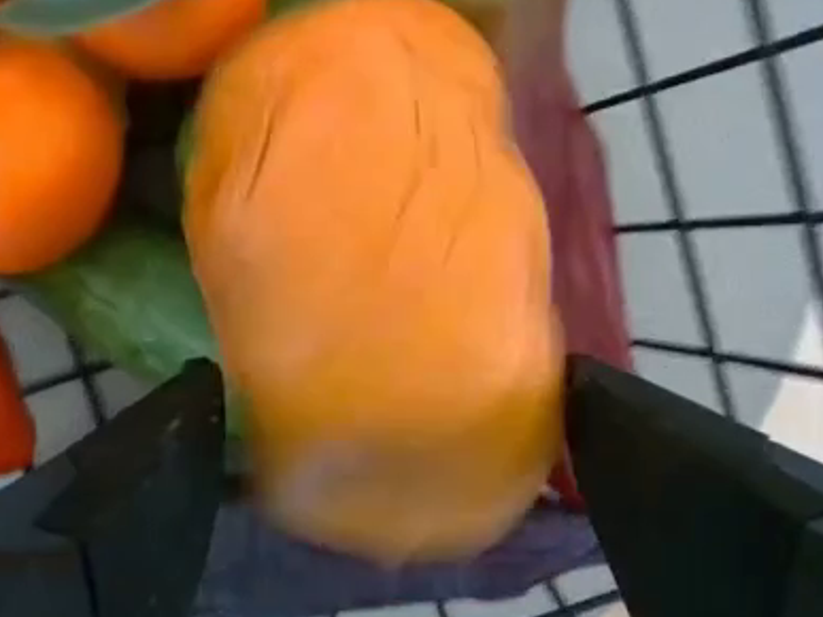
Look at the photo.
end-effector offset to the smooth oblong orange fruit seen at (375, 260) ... Left by 0.003 m, up by 0.024 m and back by 0.005 m.
